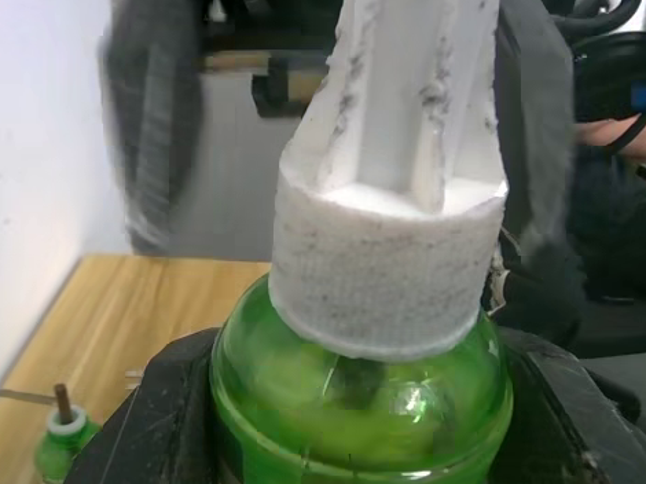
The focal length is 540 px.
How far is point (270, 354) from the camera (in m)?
0.065
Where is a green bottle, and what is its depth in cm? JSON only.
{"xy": [353, 461], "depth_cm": 6.3}
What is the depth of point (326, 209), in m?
0.055
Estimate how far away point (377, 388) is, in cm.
6.2
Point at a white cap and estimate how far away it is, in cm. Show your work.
Pixel: (391, 195)
Opposite edges: (283, 152), (502, 170)
Apparent span = sqrt((502 - 283)^2 + (170 - 152)^2) = 220 px
Physical span ≈ 2.3 cm
Distance from the camera = focal length * physical span / apparent span = 540 * 2.3 / 220 = 5.6 cm
